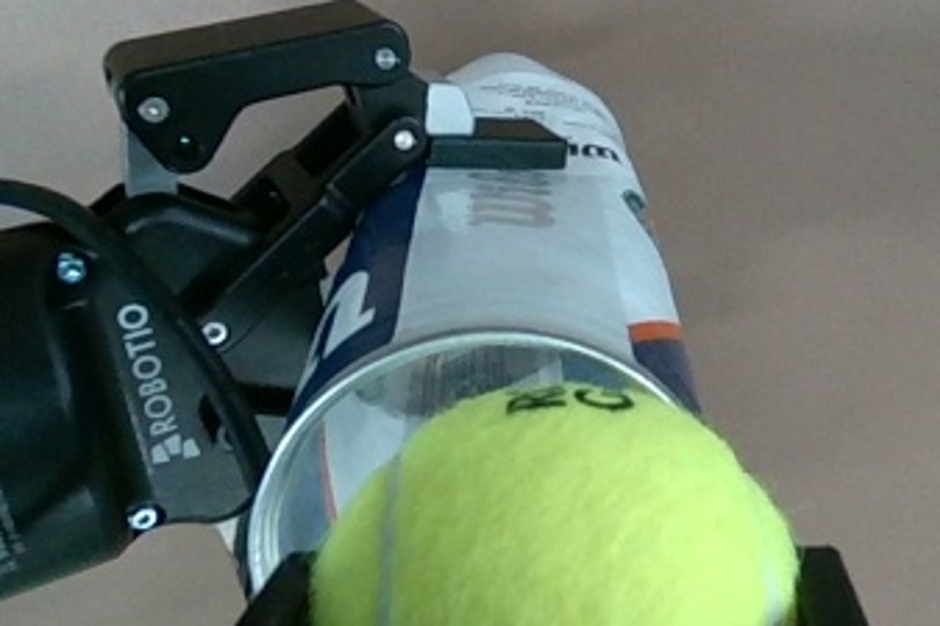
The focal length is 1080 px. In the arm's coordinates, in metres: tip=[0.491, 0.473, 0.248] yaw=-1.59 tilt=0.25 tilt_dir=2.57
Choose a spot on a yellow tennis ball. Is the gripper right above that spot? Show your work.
Yellow tennis ball: at (557, 613)
Spot straight below the gripper: (685, 142)
Offset right in the picture ≈ 0.007 m (as if seen from straight overhead; perspective puts the point's pixel left of the landing spot)
Offset up in the picture ≈ 0.025 m (as if seen from straight overhead; perspective puts the point's pixel below the landing spot)
Picture right, in the arm's axes = (cos(yaw), sin(yaw)) = (cos(-1.59), sin(-1.59)) = (-0.019, -1.000)
Picture up, in the arm's axes = (-sin(yaw), cos(yaw)) = (1.000, -0.019)
Move = offset right × picture right + offset up × picture up = 0.007 × (-0.019, -1.000) + 0.025 × (1.000, -0.019) = (0.025, -0.007) m
Target = tip + move = (0.491, 0.473) + (0.025, -0.007) = (0.516, 0.466) m
Distance to move = √(0.025² + (-0.007)²) = 0.026 m
Lined up (within 0.02 m)? 0.026 ≥ 0.02, so no
